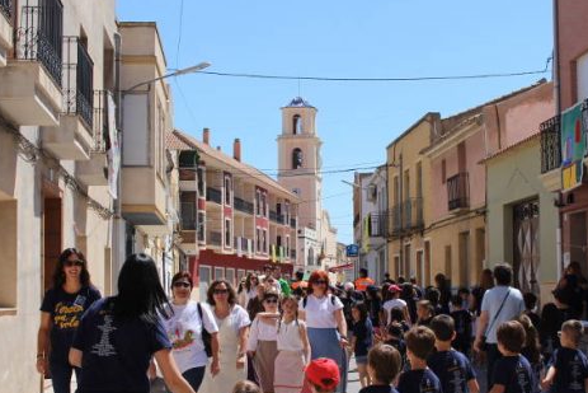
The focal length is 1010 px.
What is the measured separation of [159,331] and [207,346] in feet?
14.9

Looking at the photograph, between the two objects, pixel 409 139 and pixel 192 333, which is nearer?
pixel 192 333

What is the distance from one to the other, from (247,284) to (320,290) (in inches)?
407

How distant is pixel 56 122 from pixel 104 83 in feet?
30.2

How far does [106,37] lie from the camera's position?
20009 mm

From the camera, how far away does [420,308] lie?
38.6 ft

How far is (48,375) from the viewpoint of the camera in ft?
26.4

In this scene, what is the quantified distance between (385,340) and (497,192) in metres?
16.1

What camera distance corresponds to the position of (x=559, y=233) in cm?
2181

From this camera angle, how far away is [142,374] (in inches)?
191

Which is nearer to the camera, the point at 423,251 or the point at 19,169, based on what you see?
the point at 19,169

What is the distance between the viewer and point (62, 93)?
13050mm

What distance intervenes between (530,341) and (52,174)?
7.85 metres

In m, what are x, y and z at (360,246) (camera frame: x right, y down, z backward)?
(3.94, 2.95, -59.73)

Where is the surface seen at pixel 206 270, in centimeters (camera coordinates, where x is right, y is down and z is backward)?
(-585, 494, -6745)

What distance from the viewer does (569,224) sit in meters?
21.4

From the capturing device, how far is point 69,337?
307 inches

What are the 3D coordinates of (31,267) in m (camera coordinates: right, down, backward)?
(-3.29, 0.89, -12.72)

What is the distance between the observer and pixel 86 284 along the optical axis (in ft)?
26.5

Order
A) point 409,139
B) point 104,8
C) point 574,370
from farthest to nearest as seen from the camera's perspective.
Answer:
point 409,139
point 104,8
point 574,370

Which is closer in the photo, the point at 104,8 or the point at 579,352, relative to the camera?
the point at 579,352

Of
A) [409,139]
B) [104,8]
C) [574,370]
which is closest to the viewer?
[574,370]

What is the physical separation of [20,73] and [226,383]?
383 centimetres
